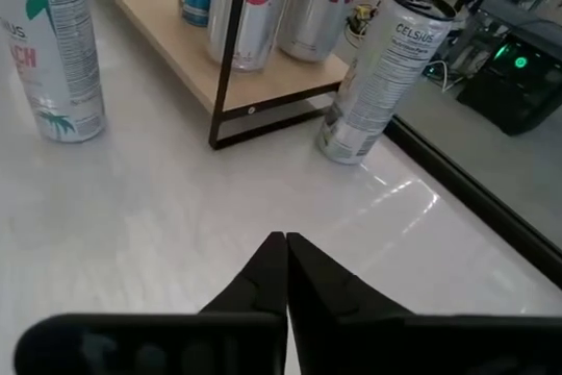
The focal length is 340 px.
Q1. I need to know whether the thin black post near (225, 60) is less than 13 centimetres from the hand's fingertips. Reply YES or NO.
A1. NO.

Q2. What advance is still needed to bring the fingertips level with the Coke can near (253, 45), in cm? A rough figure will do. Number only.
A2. 25

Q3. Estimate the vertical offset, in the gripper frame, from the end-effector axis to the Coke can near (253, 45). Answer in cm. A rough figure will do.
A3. 7 up

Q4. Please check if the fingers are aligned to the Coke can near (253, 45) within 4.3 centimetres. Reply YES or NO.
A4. NO.

